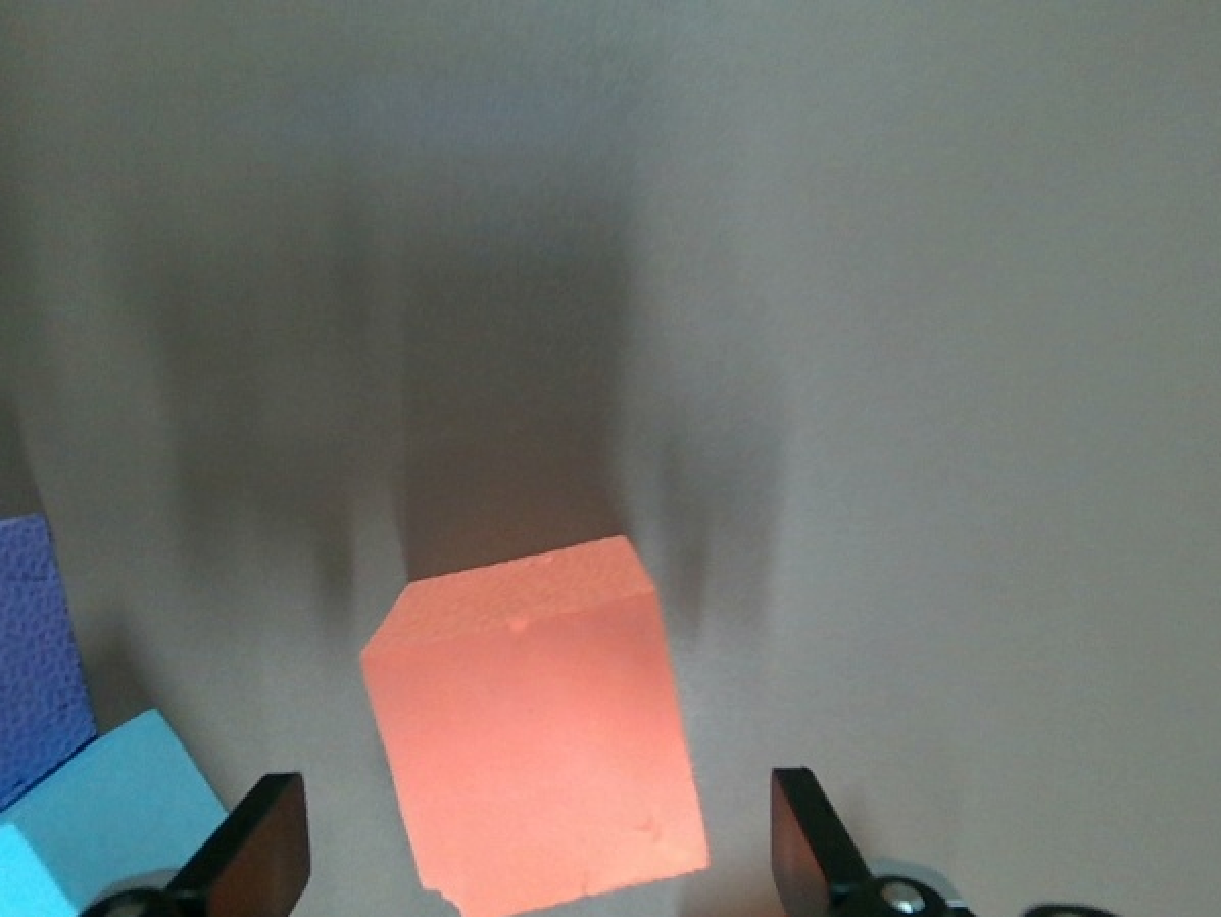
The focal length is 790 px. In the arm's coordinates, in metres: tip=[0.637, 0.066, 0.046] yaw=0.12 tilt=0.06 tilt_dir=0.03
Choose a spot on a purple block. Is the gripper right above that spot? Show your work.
Purple block: pixel (13, 715)
Going straight down, the gripper lands at: (540, 781)
Offset right in the image ≈ -0.121 m
Offset up in the image ≈ 0.009 m
Image right, in the arm's axes = (cos(yaw), sin(yaw)) = (cos(0.12), sin(0.12)) = (0.993, 0.120)
Image up, in the arm's axes = (-sin(yaw), cos(yaw)) = (-0.120, 0.993)
Move = offset right × image right + offset up × image up = -0.121 × (0.993, 0.120) + 0.009 × (-0.120, 0.993) = (-0.121, -0.006) m
Target = tip + move = (0.637, 0.066) + (-0.121, -0.006) = (0.516, 0.060) m
Distance to move = √((-0.121)² + (-0.006)²) = 0.121 m
Lined up (within 0.02 m)? 0.121 ≥ 0.02, so no
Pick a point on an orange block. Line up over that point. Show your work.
Orange block: pixel (517, 674)
Going straight down, the gripper lands at: (540, 781)
Offset right in the image ≈ -0.004 m
Offset up in the image ≈ 0.026 m
Image right, in the arm's axes = (cos(yaw), sin(yaw)) = (cos(0.12), sin(0.12)) = (0.993, 0.120)
Image up, in the arm's axes = (-sin(yaw), cos(yaw)) = (-0.120, 0.993)
Move = offset right × image right + offset up × image up = -0.004 × (0.993, 0.120) + 0.026 × (-0.120, 0.993) = (-0.007, 0.025) m
Target = tip + move = (0.637, 0.066) + (-0.007, 0.025) = (0.630, 0.091) m
Distance to move = √((-0.007)² + 0.025²) = 0.026 m
Lined up to begin with (within 0.02 m)? 0.026 ≥ 0.02, so no
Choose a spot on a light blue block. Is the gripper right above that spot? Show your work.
Light blue block: pixel (127, 811)
Going straight down, the gripper lands at: (540, 781)
Offset right in the image ≈ -0.096 m
Offset up in the image ≈ -0.015 m
Image right, in the arm's axes = (cos(yaw), sin(yaw)) = (cos(0.12), sin(0.12)) = (0.993, 0.120)
Image up, in the arm's axes = (-sin(yaw), cos(yaw)) = (-0.120, 0.993)
Move = offset right × image right + offset up × image up = -0.096 × (0.993, 0.120) + (-0.015) × (-0.120, 0.993) = (-0.094, -0.026) m
Target = tip + move = (0.637, 0.066) + (-0.094, -0.026) = (0.543, 0.040) m
Distance to move = √((-0.094)² + (-0.026)²) = 0.098 m
Lined up (within 0.02 m)? 0.098 ≥ 0.02, so no
